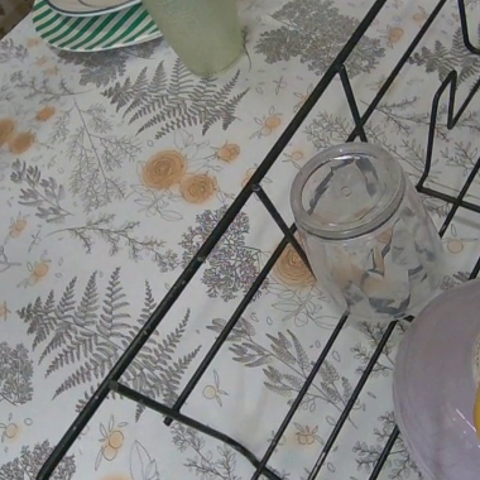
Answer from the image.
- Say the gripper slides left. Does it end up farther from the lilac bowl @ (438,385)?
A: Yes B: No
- A
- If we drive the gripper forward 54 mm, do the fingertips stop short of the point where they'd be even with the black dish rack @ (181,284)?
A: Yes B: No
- A
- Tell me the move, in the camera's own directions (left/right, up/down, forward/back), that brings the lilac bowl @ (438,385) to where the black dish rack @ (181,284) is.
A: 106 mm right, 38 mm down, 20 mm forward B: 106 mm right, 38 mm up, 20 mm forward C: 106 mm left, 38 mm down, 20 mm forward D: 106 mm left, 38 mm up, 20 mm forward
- D
